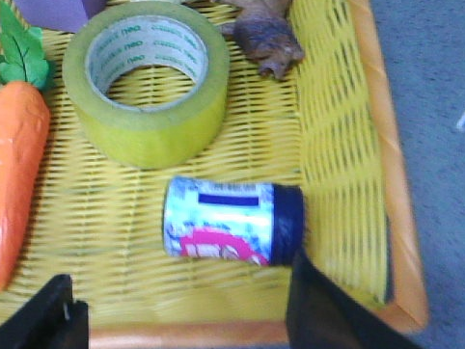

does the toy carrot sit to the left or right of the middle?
Left.

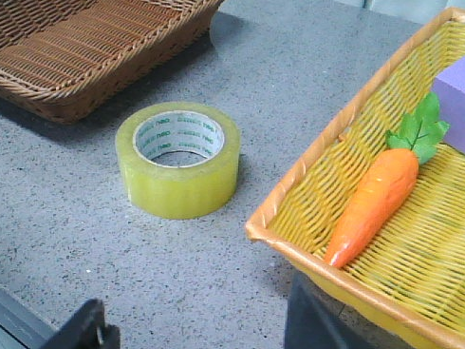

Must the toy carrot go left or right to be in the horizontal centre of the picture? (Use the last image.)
Left.

